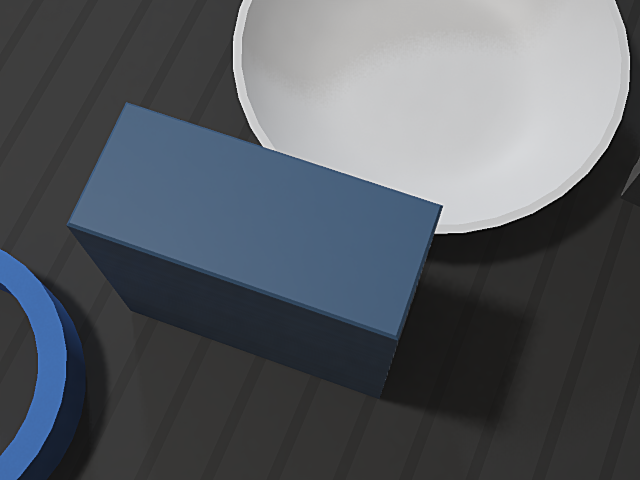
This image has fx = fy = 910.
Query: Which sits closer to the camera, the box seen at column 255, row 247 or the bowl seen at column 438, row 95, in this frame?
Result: The box.
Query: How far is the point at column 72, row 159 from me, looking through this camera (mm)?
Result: 331 mm.
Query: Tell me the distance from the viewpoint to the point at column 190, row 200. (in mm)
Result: 235 mm.
